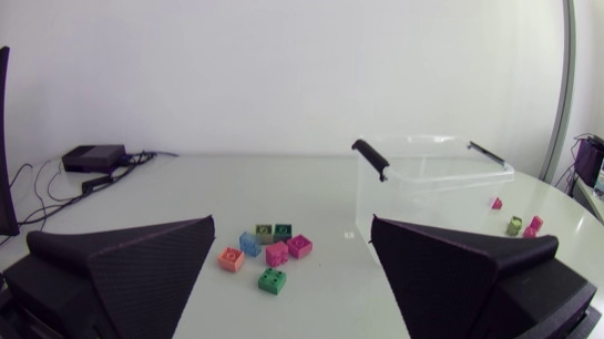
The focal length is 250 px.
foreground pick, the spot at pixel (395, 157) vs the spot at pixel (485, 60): The spot at pixel (395, 157)
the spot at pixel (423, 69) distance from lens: 72 cm
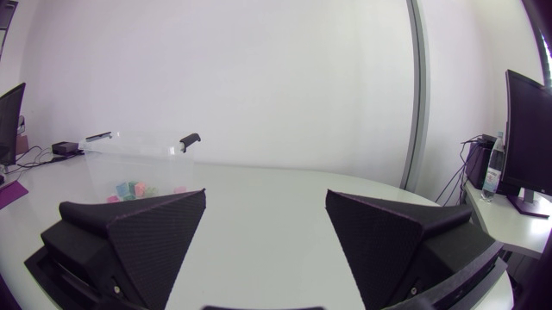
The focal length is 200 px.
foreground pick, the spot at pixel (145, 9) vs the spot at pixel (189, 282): The spot at pixel (189, 282)
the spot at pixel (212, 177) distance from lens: 66 cm
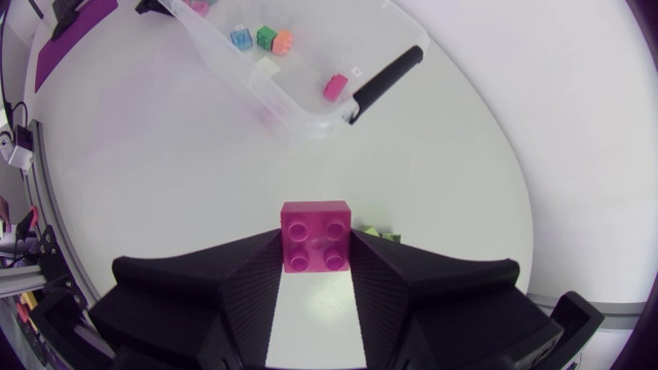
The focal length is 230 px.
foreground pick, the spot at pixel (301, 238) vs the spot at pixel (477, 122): The spot at pixel (301, 238)
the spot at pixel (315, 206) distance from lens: 10 cm
